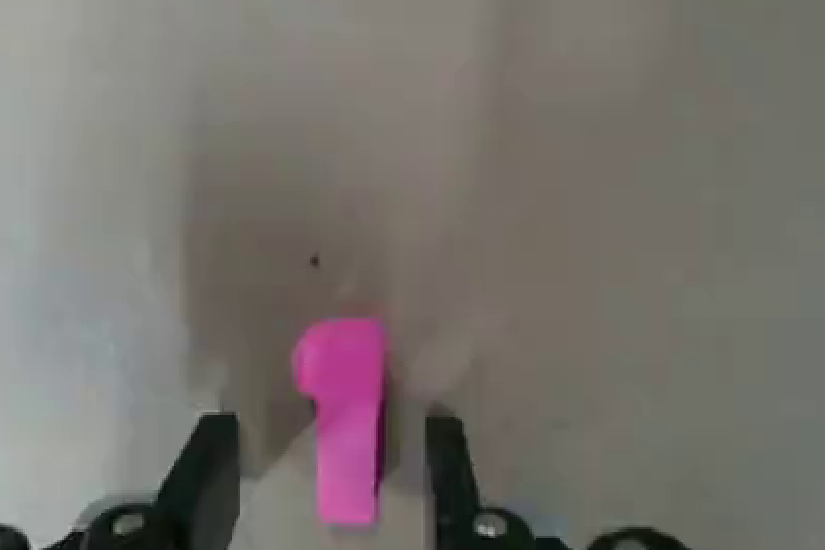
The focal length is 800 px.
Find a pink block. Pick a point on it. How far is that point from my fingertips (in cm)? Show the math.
Where the fingertips would meet: pixel (332, 456), depth ≈ 15.6 cm
Pink block: pixel (341, 351), depth ≈ 14.4 cm
Forward = object depth − fingertip depth = 14.4 − 15.6 = -1.2 cm
Right of the fingertips ≈ 0.2 cm
Down from the fingertips ≈ -2.3 cm
Straight-line distance = √(forward² + right² + down²) = √((-1.2)² + 0.2² + (-2.3)²) = 2.6 cm
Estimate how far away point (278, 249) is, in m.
0.148
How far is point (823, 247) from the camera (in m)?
0.139
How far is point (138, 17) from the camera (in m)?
0.141
